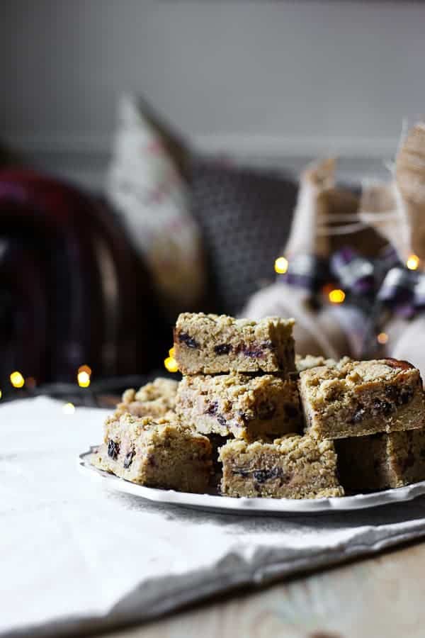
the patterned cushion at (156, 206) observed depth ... 82.3 in
